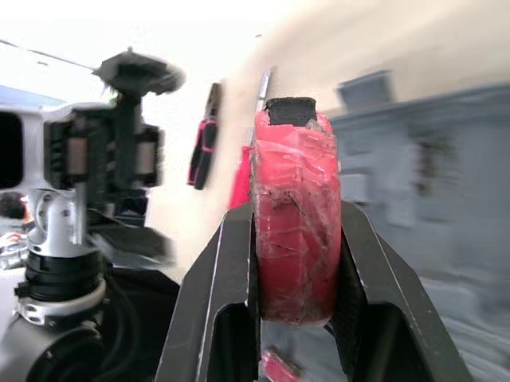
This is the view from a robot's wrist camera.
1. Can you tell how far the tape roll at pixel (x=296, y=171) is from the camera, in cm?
Close to 6.2 cm.
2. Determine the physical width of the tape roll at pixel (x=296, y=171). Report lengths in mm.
Around 18 mm, I'd say.
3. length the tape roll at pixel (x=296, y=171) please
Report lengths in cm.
I make the tape roll at pixel (x=296, y=171) about 5.4 cm.
